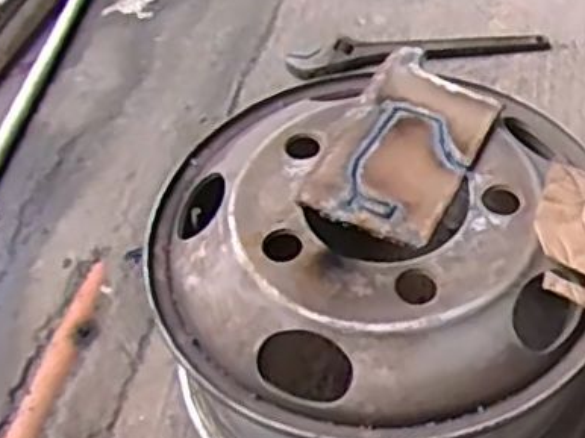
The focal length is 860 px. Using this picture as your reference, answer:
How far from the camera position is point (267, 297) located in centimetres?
72.4

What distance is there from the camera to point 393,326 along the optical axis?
0.684m

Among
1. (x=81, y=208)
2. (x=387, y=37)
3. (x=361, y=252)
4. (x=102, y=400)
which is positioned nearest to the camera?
(x=361, y=252)

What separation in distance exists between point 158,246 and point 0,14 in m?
0.629

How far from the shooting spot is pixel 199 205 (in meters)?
0.839

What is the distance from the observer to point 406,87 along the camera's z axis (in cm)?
86.4

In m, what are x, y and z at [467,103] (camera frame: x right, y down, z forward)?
(0.176, -0.115, 0.849)

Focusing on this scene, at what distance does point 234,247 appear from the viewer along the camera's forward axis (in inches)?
29.81

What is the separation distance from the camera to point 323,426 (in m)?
0.678

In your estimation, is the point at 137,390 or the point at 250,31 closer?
the point at 137,390

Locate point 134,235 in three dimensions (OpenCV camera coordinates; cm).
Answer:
(-18.0, 1.8, 103.0)

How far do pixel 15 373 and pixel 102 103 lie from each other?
17.26 inches

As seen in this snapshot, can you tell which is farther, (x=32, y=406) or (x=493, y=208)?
(x=32, y=406)

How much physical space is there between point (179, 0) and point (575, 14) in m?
0.634

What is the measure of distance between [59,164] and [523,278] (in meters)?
0.684

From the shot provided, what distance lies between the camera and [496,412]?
66.3 centimetres

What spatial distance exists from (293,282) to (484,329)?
6.35 inches

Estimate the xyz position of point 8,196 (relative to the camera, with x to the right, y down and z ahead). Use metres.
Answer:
(-0.350, -0.030, 1.126)

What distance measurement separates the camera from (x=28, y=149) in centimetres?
117.5

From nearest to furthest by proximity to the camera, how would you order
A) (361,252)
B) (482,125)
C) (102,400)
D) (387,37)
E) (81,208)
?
(361,252) → (482,125) → (102,400) → (81,208) → (387,37)

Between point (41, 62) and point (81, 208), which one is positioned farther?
point (41, 62)

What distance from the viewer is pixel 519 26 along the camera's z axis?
129.0cm

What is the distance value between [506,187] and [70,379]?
0.477 metres
